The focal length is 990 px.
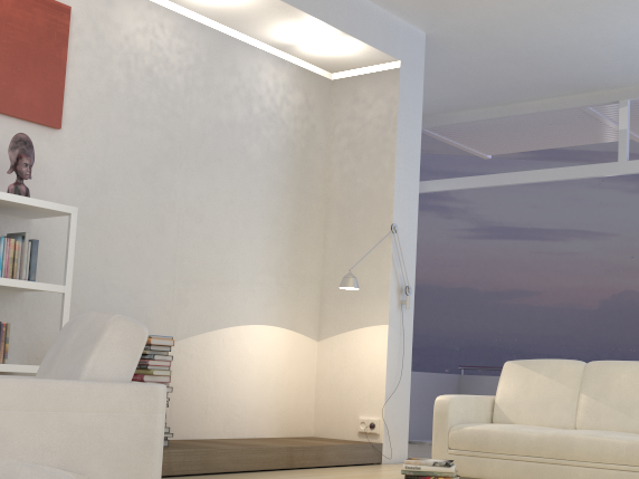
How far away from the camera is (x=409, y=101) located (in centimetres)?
815

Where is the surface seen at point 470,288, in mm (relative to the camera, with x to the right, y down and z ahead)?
(2190, 711, 14221)

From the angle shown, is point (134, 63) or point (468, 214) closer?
point (134, 63)

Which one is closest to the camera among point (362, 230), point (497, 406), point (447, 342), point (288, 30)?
point (497, 406)

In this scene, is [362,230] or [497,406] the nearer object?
[497,406]

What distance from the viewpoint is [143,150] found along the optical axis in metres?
6.87

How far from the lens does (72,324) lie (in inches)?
166

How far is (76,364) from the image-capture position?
3.87m

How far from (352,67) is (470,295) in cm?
658

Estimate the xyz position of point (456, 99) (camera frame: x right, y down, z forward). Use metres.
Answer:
(1.42, -1.44, 10.26)

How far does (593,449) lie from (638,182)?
929 cm

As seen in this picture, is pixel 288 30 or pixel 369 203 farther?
pixel 369 203

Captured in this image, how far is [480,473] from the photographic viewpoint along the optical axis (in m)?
6.43

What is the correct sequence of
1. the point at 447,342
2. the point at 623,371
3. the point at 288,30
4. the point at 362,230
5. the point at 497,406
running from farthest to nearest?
the point at 447,342
the point at 362,230
the point at 288,30
the point at 497,406
the point at 623,371

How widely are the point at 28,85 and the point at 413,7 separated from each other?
10.4 feet

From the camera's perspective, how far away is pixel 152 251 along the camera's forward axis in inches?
271

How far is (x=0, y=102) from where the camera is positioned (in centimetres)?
599

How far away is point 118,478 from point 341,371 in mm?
4428

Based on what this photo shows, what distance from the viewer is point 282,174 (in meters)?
7.96

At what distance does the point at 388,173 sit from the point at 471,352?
6.68 metres

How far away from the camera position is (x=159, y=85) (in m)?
7.01

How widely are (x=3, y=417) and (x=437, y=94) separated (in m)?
7.32

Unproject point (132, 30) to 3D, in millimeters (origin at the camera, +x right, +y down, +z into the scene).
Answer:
(-1265, -1414, 6847)
